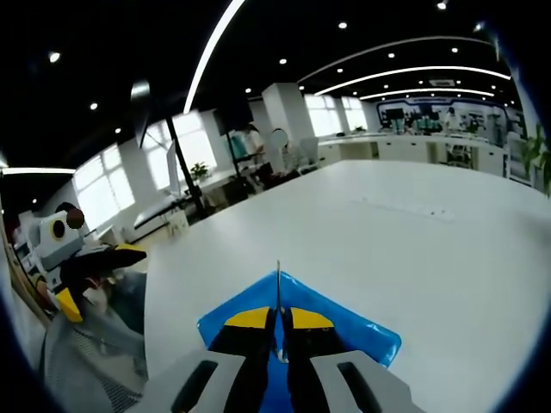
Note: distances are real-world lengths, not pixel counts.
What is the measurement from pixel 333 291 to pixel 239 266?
0.617 ft

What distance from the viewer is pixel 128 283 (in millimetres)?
593

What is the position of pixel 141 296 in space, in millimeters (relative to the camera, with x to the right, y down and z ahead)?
(-607, 334, 591)

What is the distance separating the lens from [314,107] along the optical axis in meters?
4.61

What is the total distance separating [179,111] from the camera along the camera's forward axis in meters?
3.22

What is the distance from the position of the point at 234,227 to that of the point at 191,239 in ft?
0.51

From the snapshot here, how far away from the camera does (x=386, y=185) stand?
513mm

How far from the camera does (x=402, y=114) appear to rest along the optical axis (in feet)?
11.23

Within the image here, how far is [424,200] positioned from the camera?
0.35 meters

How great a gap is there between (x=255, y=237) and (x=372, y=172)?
0.58 m

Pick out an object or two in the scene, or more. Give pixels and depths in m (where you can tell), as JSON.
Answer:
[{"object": "container", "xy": [362, 336], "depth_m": 0.123}, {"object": "tweezers", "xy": [277, 292]}]

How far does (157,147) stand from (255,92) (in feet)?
8.90

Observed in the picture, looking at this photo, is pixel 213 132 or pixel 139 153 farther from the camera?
pixel 213 132

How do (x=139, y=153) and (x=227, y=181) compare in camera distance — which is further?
(x=139, y=153)

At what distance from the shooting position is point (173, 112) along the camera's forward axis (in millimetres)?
3148

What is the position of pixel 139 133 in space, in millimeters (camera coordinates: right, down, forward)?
(-749, -475, 682)

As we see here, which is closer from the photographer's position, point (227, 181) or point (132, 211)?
point (227, 181)

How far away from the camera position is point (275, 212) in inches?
21.94
